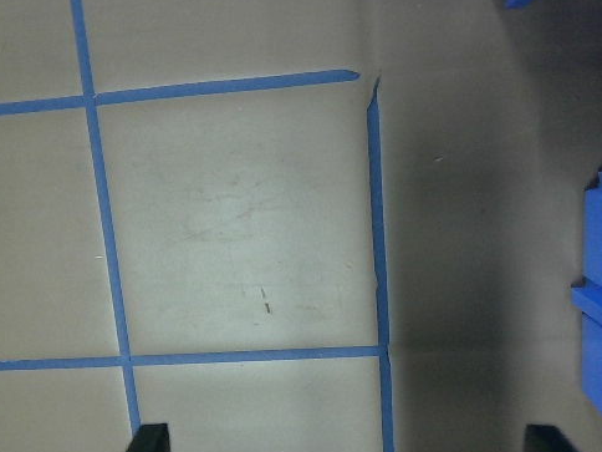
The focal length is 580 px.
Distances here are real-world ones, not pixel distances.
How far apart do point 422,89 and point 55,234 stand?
0.344 metres

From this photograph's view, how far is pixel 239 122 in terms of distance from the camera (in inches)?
19.23

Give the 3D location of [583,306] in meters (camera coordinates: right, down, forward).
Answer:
(0.229, 0.066, 0.467)

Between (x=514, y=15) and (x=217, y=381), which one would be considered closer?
(x=514, y=15)

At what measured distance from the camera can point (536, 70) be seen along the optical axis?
46.3 cm

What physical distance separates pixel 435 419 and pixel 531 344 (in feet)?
0.350

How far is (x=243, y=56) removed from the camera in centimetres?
48.0

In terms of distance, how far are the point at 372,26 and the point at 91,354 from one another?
1.255ft

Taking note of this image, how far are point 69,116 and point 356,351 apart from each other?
1.066 feet

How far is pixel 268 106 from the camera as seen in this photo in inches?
19.06

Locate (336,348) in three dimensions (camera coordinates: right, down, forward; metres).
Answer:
(0.032, 0.109, 0.511)

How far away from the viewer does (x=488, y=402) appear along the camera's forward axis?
19.94 inches

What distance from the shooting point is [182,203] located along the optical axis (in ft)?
1.649

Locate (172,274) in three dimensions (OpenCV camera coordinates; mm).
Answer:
(-116, 44, 513)

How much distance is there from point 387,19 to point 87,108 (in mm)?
262

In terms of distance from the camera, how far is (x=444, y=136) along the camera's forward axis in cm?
47.6

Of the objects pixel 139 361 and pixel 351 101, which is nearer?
pixel 351 101

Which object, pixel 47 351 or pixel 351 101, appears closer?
pixel 351 101

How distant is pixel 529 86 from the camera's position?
0.465m

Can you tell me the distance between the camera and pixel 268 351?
0.517 m

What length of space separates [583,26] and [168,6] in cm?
32.9
